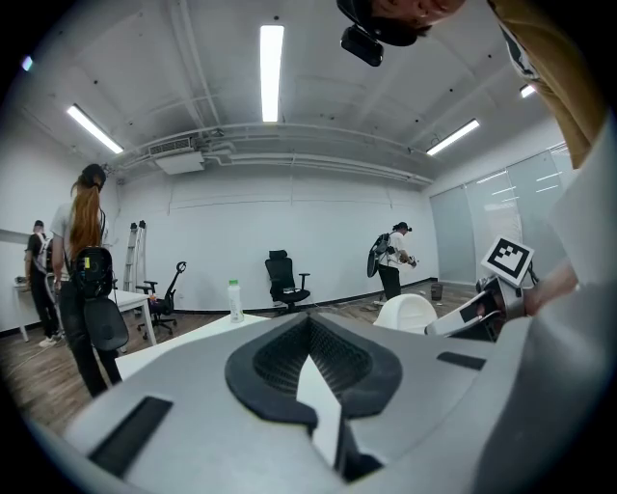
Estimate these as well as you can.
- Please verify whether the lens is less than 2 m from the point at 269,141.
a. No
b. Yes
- a. No
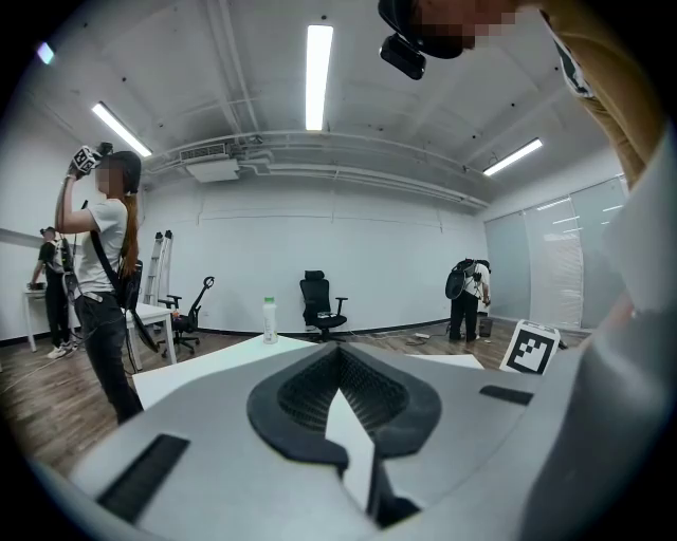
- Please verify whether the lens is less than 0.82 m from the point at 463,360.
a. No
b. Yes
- b. Yes
